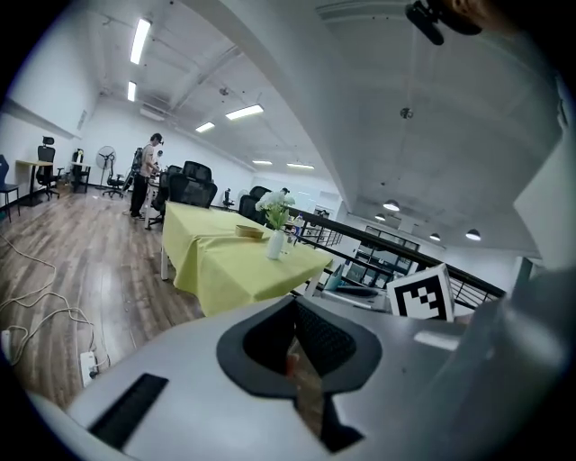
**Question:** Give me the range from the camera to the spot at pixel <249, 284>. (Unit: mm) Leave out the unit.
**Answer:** 344

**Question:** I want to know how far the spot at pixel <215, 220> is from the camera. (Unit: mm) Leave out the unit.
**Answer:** 897

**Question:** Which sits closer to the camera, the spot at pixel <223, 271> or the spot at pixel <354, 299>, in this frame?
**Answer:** spot at pixel <354, 299>

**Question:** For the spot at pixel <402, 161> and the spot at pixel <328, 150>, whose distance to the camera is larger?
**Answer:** spot at pixel <402, 161>

